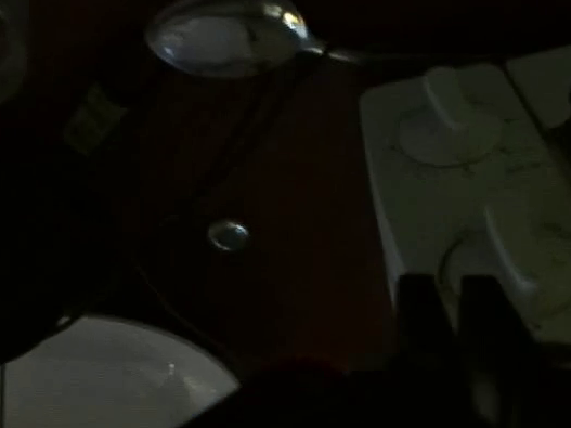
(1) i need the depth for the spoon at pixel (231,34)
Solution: 31.2 cm
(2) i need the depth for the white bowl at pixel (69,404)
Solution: 45.8 cm
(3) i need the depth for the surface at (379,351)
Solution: 48.4 cm
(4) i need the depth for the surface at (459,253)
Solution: 25.1 cm
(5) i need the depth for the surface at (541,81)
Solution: 31.4 cm
